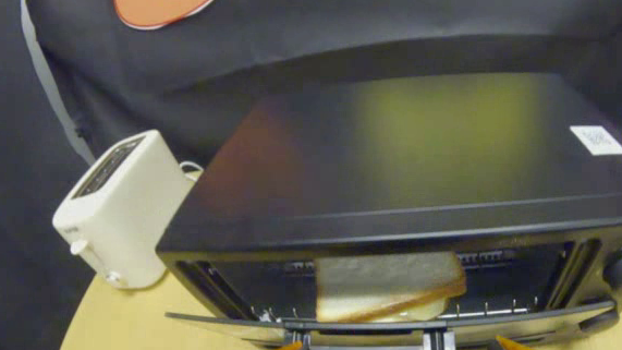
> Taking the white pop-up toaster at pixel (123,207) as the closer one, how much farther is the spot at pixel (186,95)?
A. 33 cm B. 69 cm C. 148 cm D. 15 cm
A.
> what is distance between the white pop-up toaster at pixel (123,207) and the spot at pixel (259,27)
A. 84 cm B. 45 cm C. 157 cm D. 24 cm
B.
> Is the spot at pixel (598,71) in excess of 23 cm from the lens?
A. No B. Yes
B.
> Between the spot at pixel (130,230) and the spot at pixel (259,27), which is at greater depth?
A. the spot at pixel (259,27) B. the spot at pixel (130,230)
A.
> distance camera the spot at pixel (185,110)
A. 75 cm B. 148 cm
A.
